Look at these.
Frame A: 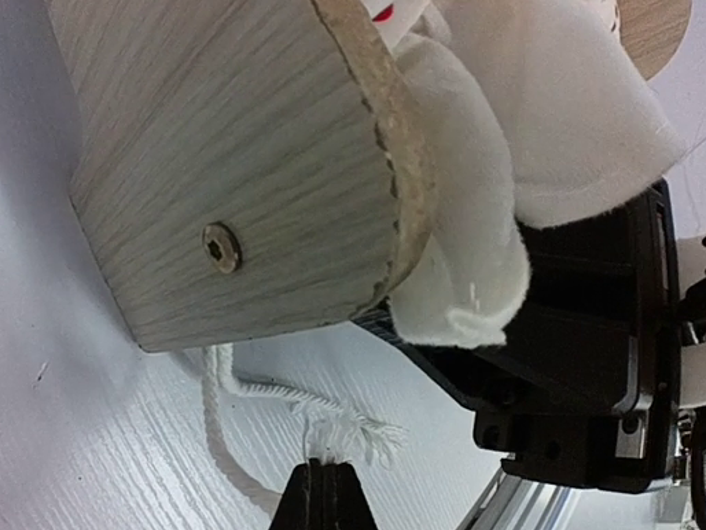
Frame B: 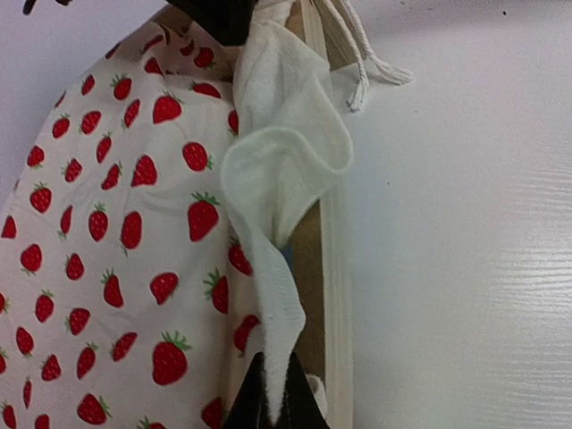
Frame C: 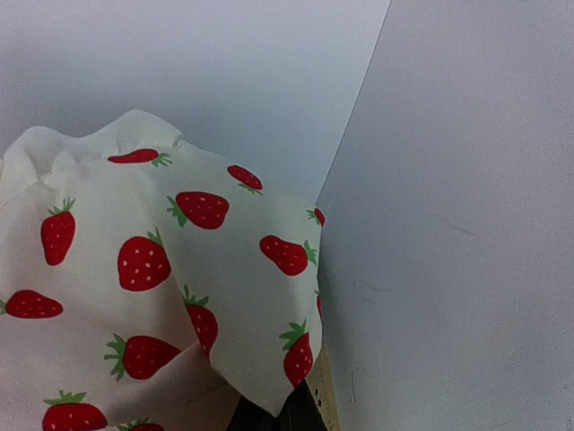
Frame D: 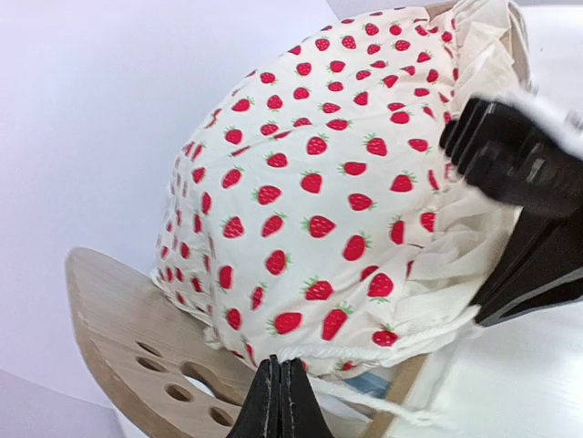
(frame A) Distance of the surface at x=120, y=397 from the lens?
It's about 16.5 centimeters away.
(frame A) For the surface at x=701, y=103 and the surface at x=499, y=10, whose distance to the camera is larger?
Farther: the surface at x=701, y=103
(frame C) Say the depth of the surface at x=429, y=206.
It's about 28.2 centimeters away.
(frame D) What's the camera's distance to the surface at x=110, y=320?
It's about 16.2 centimeters away.
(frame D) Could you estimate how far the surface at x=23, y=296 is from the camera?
39.6 centimeters from the camera.
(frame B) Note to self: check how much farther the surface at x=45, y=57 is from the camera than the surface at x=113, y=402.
About 21.1 centimeters.
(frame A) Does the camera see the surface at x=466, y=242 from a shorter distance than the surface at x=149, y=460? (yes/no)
yes
